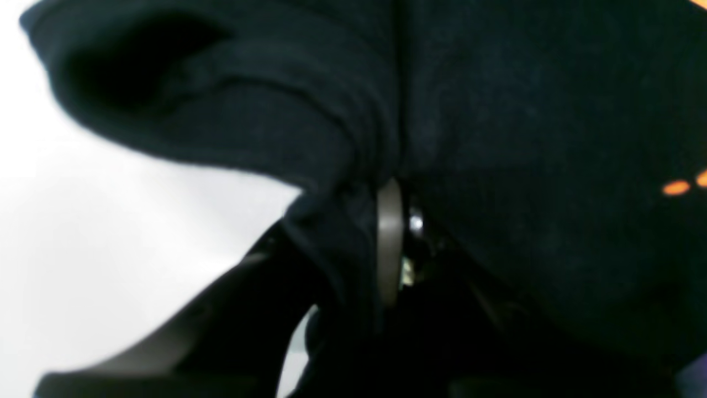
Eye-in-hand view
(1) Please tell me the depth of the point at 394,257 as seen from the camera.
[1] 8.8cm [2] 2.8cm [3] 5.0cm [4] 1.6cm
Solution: [1]
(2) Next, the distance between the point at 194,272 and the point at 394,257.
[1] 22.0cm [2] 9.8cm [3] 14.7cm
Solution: [2]
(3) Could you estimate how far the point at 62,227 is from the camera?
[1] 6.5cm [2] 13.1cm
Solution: [2]
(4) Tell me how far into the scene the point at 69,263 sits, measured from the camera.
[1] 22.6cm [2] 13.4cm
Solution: [2]
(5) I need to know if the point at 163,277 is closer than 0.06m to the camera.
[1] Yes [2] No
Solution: [2]
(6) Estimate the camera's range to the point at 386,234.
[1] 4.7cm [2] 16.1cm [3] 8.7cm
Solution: [3]
